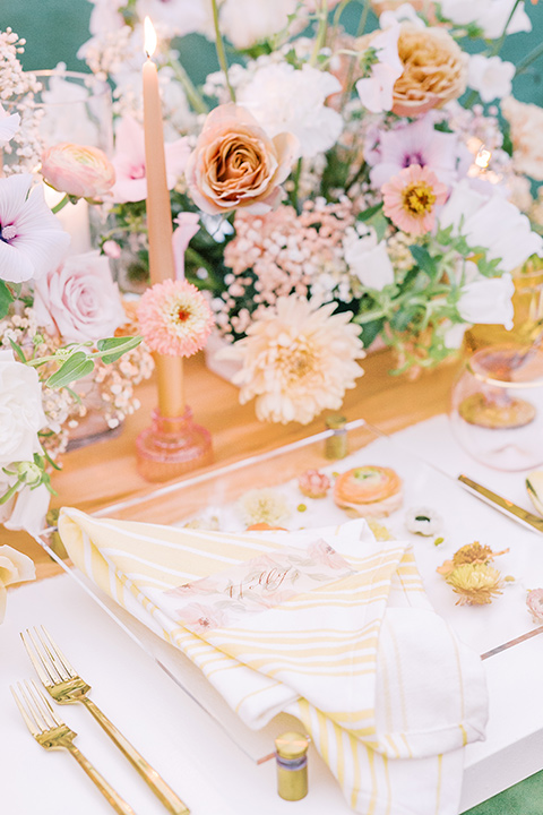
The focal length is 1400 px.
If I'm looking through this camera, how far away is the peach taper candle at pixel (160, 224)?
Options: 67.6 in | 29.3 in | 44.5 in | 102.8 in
44.5 in
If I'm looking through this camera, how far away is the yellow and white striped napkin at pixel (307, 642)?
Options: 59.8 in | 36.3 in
36.3 in
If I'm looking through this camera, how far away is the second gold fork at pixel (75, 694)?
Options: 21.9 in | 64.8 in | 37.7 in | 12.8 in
37.7 in
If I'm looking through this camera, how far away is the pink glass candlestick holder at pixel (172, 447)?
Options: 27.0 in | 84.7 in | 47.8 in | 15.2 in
47.8 in
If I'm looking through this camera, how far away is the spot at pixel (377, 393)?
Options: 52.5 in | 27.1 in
52.5 in
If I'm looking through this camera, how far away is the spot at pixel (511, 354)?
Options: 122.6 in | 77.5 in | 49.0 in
49.0 in
